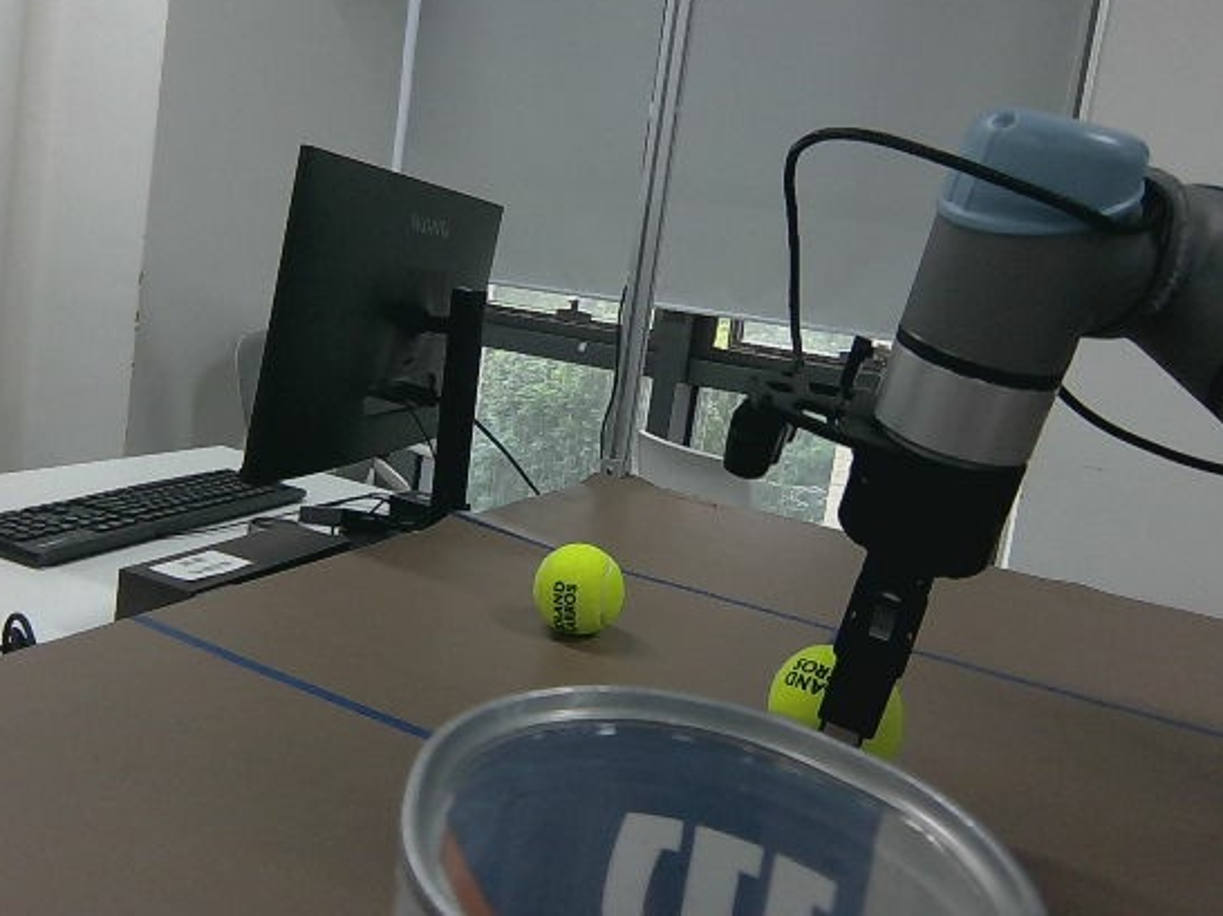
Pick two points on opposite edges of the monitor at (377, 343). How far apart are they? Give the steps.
Physical size ≈ 30.9 cm
Edge pixels: (356, 460), (407, 178)
Size in pixels = √((407 − 356)² + (460 − 178)²) = 287 px
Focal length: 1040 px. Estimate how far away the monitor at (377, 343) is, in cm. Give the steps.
Distance = focal length × physical size / size in pixels = 1040 × 30.9 / 287 = 112.0 cm
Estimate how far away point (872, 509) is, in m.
0.487
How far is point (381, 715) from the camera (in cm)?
60.3
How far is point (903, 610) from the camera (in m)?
0.484
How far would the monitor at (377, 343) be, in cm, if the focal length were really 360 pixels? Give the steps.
Distance = focal length × physical size / size in pixels = 360 × 30.9 / 287 = 38.8 cm
